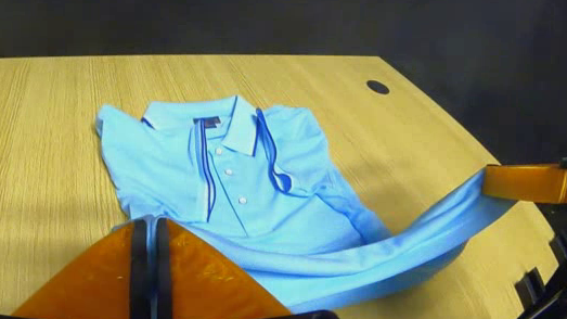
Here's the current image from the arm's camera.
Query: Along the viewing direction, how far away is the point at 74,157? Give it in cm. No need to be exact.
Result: 35 cm
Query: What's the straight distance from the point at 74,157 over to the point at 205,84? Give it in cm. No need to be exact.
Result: 27 cm
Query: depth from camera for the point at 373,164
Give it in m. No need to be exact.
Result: 0.51 m
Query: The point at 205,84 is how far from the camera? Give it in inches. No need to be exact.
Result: 22 in
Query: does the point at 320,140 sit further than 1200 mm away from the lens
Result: No
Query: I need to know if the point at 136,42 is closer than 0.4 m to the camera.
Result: No
